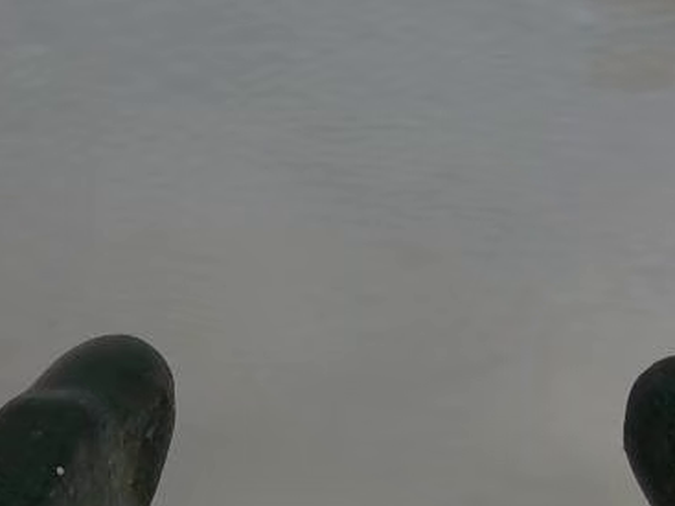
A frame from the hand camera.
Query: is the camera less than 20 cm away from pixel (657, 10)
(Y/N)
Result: N
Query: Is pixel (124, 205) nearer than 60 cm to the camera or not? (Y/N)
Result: Y
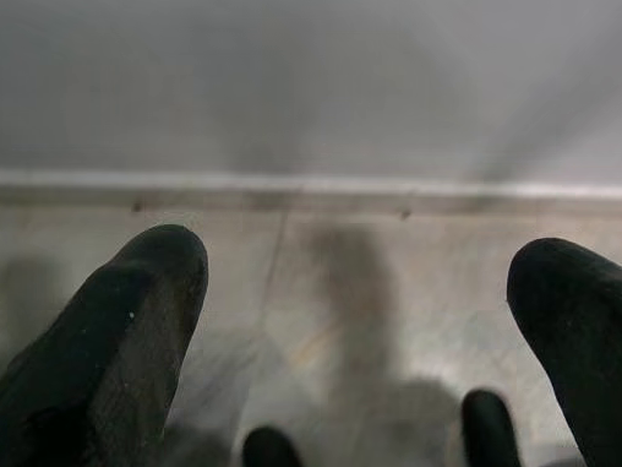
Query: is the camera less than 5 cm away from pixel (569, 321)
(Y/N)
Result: N
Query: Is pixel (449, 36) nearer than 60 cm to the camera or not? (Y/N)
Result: Y
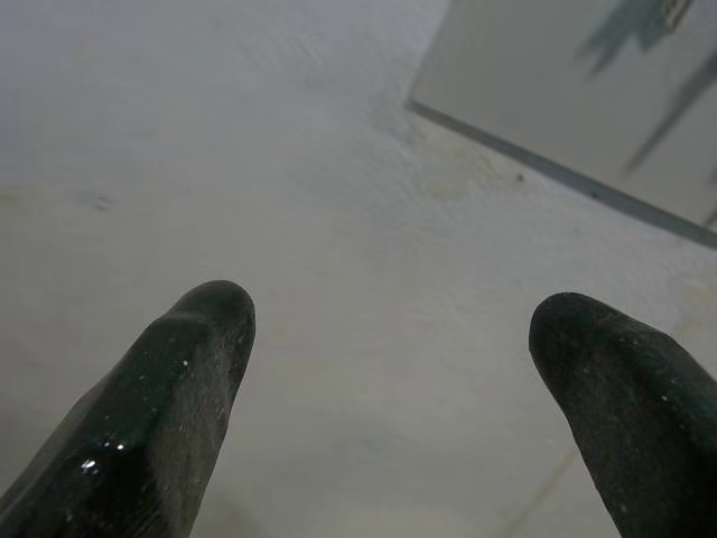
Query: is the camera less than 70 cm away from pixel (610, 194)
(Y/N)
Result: Y
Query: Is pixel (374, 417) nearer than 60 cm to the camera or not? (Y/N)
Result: Y
